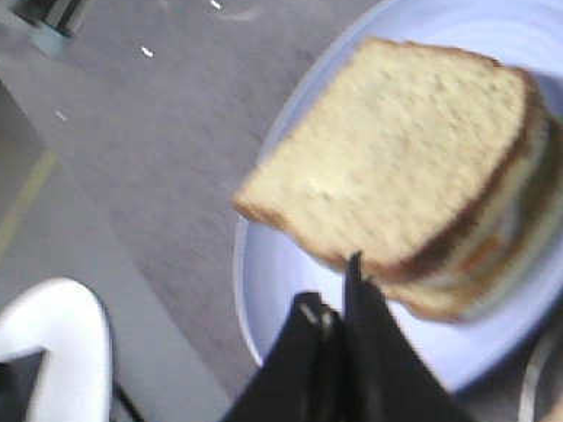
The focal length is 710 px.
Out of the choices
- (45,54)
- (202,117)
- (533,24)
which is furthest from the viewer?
(45,54)

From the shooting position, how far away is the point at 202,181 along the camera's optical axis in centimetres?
52.0

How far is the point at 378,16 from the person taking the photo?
0.378m

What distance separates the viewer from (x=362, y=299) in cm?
10.8

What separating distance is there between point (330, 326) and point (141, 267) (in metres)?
0.460

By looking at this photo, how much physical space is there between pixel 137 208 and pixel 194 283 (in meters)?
0.131

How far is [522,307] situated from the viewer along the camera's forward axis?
280 mm

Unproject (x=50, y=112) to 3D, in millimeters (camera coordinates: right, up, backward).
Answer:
(-282, 121, -890)

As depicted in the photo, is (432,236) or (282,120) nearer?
(432,236)

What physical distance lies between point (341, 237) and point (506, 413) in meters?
0.091

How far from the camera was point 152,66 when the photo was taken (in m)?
0.679

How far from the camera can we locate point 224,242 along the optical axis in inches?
18.60

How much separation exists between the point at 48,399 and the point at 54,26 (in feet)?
1.960

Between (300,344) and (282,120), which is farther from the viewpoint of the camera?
(282,120)

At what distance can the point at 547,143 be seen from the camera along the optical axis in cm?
26.5

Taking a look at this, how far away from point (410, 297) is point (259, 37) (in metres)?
0.294

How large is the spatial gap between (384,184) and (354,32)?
0.446 feet

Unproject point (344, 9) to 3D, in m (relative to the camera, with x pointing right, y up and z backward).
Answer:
(0.041, 0.131, -0.457)

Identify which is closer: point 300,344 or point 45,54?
point 300,344

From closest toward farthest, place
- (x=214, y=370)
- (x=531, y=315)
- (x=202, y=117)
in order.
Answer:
1. (x=531, y=315)
2. (x=214, y=370)
3. (x=202, y=117)

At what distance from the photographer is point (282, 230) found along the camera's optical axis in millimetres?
320

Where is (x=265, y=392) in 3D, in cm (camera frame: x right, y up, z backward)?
(-0.2, -2.1, -8.5)

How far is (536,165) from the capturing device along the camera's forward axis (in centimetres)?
26.2
